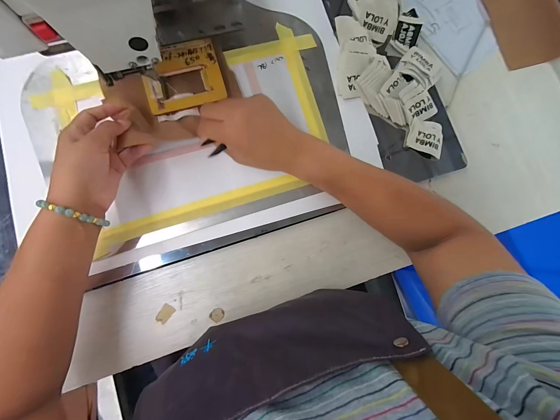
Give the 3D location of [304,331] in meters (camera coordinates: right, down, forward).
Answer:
(0.024, 0.118, 0.234)

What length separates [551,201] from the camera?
0.39 meters

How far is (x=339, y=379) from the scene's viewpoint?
19.6cm

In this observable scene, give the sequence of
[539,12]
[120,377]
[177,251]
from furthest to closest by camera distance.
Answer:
[120,377] → [539,12] → [177,251]

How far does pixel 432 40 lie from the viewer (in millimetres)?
428

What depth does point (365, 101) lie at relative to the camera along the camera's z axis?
381 mm

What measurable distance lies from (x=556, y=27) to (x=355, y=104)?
406mm

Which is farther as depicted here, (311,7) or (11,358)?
(311,7)

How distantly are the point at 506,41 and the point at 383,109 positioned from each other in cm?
33.8

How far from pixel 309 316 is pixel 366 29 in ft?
1.43

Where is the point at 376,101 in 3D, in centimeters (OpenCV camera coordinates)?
(14.7, -16.6, 36.9)

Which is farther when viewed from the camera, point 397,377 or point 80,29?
point 80,29

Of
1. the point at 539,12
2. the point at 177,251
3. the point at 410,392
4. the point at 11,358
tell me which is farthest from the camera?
the point at 539,12

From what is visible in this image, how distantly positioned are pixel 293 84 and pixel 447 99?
0.27 metres

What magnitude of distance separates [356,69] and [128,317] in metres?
0.48

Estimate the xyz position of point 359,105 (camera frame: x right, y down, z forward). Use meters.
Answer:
(0.123, -0.163, 0.377)

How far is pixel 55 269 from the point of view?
0.23 meters

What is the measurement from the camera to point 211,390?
20.0cm

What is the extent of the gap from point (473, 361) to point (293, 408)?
13.9 cm

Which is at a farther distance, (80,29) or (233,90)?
(233,90)

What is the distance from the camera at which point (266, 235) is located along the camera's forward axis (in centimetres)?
35.5

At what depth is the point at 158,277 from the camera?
33.5cm

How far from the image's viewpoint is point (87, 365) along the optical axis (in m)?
0.31
